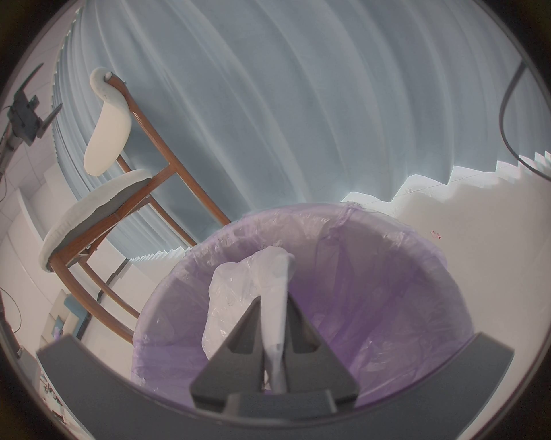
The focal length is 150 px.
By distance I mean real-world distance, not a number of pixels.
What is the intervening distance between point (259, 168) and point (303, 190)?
0.166m

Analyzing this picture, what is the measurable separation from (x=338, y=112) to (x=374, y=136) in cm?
11.2

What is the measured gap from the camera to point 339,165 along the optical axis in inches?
17.16

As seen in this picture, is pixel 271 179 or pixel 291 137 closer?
pixel 291 137

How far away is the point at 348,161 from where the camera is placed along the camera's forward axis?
15.92 inches

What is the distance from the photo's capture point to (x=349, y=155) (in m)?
0.389

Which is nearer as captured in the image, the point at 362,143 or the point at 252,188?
the point at 362,143

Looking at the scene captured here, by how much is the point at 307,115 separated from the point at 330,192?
245 mm

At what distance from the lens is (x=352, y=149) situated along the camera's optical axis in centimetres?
36.7

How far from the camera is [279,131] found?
357 millimetres

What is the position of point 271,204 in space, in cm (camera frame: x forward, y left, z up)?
(54.8, 1.5, 6.1)

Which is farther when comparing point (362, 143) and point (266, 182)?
point (266, 182)

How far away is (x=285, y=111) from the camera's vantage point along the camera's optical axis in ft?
1.078

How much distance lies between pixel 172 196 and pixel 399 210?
36.39 inches

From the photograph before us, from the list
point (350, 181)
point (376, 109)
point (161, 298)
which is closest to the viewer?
point (161, 298)

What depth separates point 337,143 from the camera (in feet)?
1.281

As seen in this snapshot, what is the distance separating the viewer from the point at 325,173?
0.432 meters

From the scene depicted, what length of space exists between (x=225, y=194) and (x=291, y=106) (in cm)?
38.6

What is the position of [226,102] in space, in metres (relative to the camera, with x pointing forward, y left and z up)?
(0.355, 0.145, 0.352)

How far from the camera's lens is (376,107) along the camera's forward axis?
25.1 centimetres

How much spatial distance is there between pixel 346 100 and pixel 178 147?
22.11 inches

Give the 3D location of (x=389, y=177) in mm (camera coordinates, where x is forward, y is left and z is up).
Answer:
(353, -327, 125)

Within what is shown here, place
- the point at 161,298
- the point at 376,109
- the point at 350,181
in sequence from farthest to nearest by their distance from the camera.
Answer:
the point at 350,181 > the point at 376,109 > the point at 161,298
